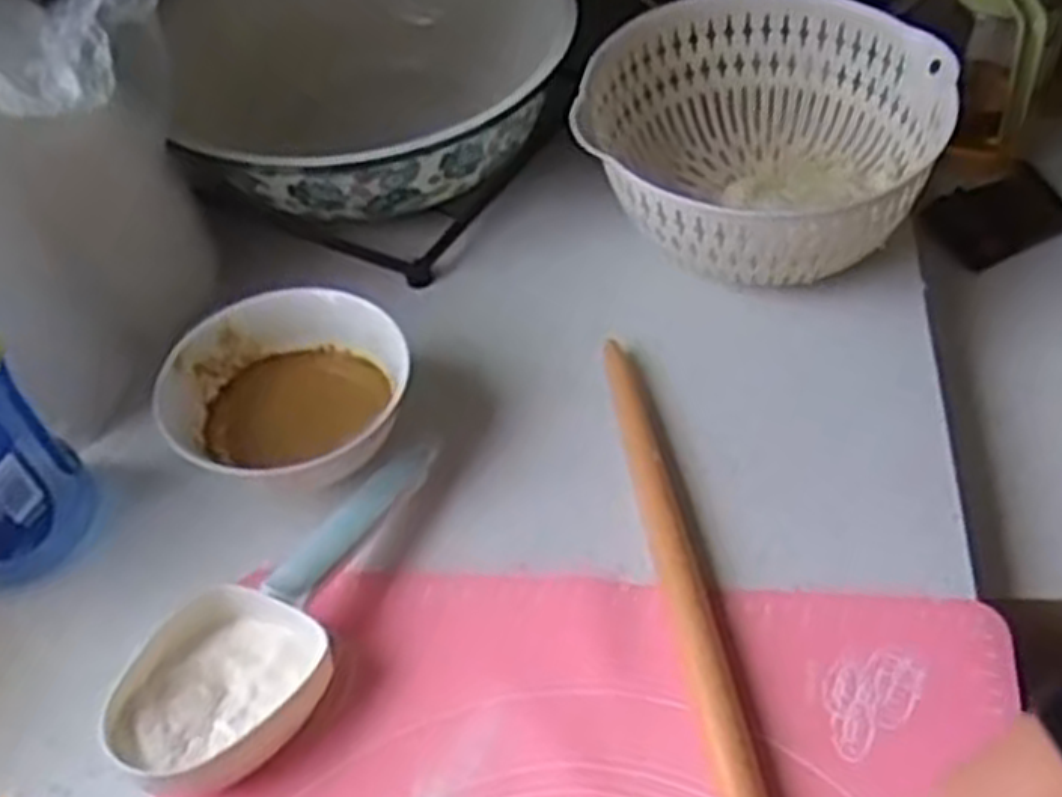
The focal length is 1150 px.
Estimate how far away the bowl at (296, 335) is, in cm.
62.8
